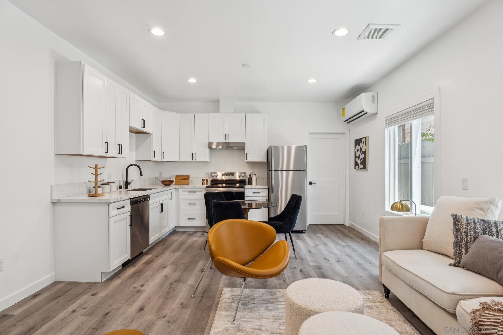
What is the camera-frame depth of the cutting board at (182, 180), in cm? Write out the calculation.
Edge pixels: (174, 180), (189, 179)
True size across the view ≈ 33.0 cm
Size in the image = sqrt((189 - 174)^2 + (180 - 179)^2) = 15 px
Focal length ≈ 250 px
Depth = focal length * true size / size in the image = 250 * 33.0 / 15 = 550.0 cm
